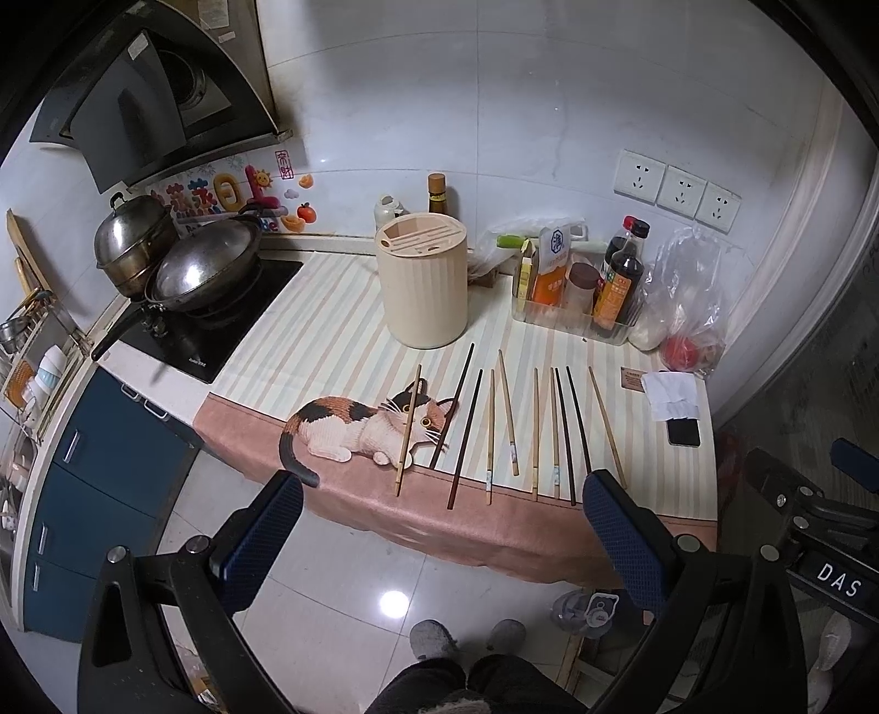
(1) Horizontal position check: is the cream cylindrical utensil holder at pixel <421, 280> right or left of the tomato at pixel <680, 351> in the image?
Solution: left
(2) The striped cat-print cloth at pixel <330, 328> is the target. Which way does the tomato at pixel <680, 351> have to move in the image to reach it, right or left?
Solution: left
(3) Horizontally in the image, is the phone on the left or the right of the striped cat-print cloth at pixel <330, 328>?
Solution: right
(4) Estimate the width of the cream cylindrical utensil holder at pixel <421, 280>: is it below 0.08 metres?
Solution: no
(5) Direction in the image for moving the cream cylindrical utensil holder at pixel <421, 280> to the phone? Answer up or down.
Solution: down
